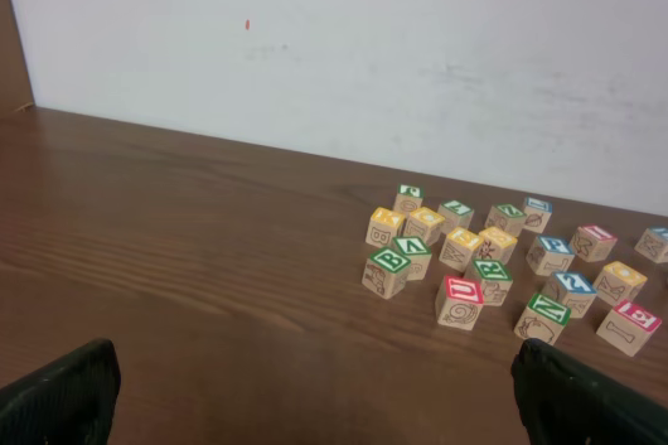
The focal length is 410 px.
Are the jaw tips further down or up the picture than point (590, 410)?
The jaw tips are further up in the picture.
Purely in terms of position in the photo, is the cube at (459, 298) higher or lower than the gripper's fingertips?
In the photo, the cube at (459, 298) appears higher than the gripper's fingertips.
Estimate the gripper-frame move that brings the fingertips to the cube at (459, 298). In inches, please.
The hand-frame displacement from the fingertips to the cube at (459, 298) is 4.7 inches to the right, 5.2 inches down and 7.8 inches forward.
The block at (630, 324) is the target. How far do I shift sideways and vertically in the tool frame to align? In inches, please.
Move the gripper 10.3 inches to the right and 6.0 inches down.
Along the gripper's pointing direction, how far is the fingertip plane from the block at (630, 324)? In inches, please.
7.5 inches ahead.
